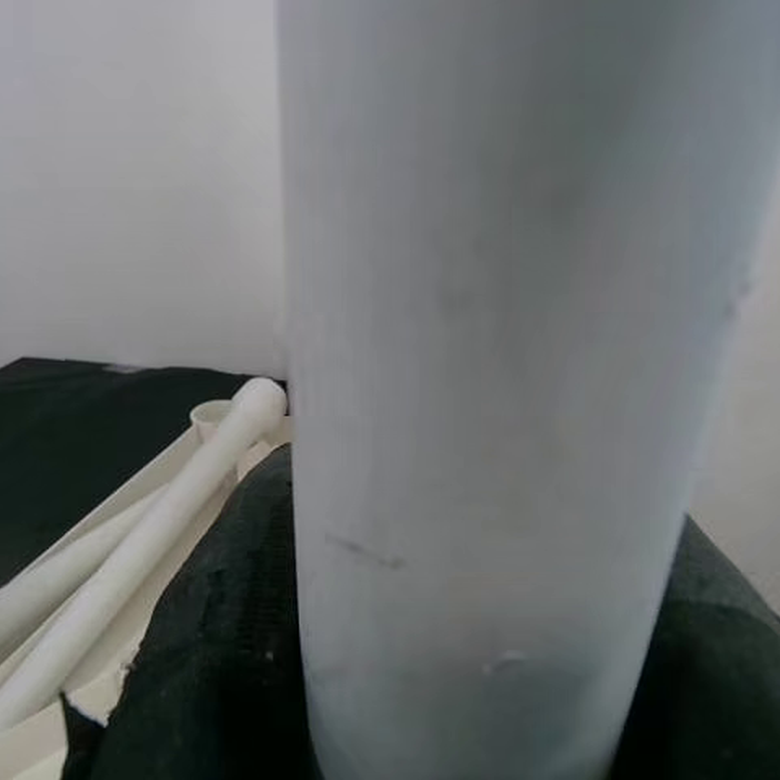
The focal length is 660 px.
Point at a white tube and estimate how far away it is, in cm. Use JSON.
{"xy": [259, 405], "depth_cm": 61.7}
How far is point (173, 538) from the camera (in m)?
0.492
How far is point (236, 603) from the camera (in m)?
0.062
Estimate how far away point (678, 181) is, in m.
0.047
